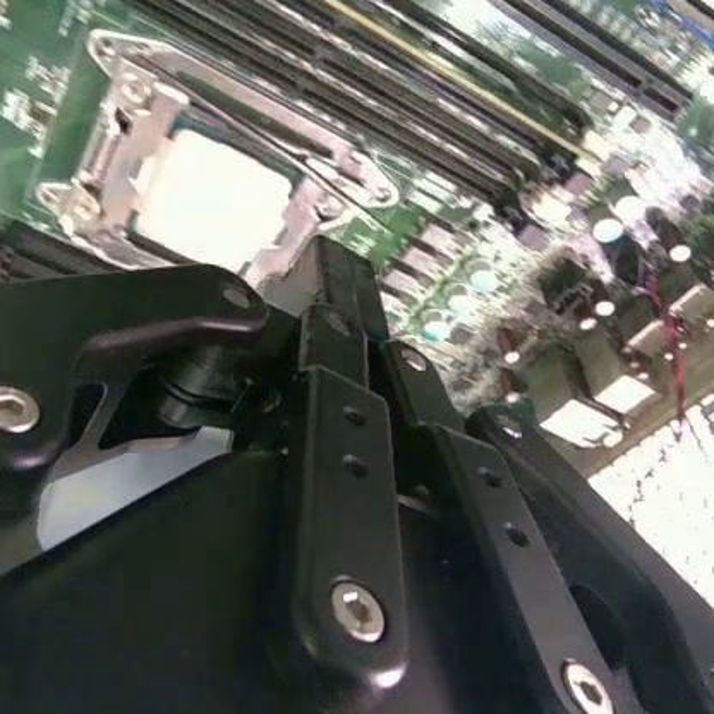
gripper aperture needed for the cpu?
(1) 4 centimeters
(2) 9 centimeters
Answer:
(1) 4 centimeters
